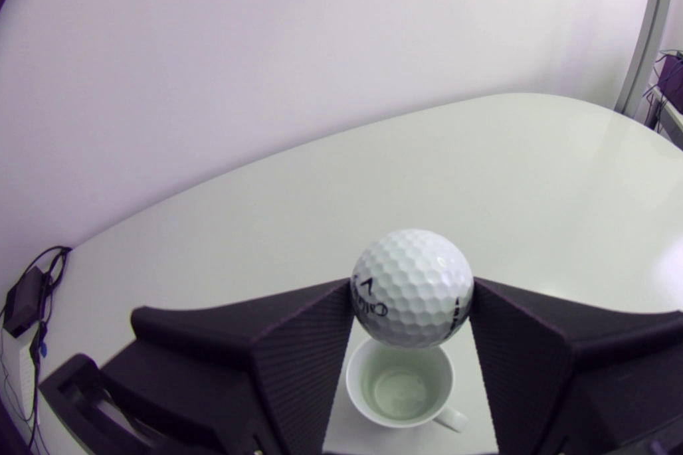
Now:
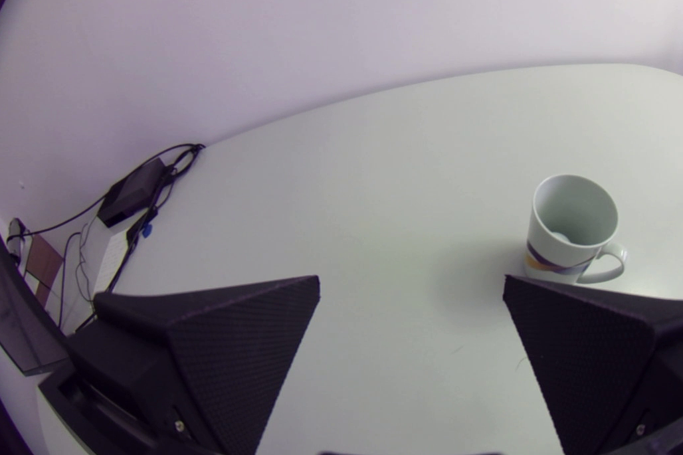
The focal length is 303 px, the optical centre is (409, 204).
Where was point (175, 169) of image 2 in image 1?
[51, 278]
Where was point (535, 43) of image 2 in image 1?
[381, 94]
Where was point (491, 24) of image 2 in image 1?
[326, 83]
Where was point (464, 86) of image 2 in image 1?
[298, 162]
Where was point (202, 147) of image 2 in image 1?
[69, 249]
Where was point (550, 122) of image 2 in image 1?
[390, 203]
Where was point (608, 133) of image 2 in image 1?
[462, 204]
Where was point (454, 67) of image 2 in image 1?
[288, 138]
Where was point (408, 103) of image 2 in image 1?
[238, 195]
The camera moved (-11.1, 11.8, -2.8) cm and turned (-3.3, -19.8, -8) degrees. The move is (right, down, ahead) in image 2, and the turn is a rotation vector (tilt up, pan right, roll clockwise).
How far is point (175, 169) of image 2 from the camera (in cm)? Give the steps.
Same point in image 1: (51, 278)
Lens distortion: too large to triangulate
Depth: about 55.9 cm
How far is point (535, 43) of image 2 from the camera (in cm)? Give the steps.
Same point in image 1: (381, 94)
Lens distortion: too large to triangulate
Depth: about 56.9 cm
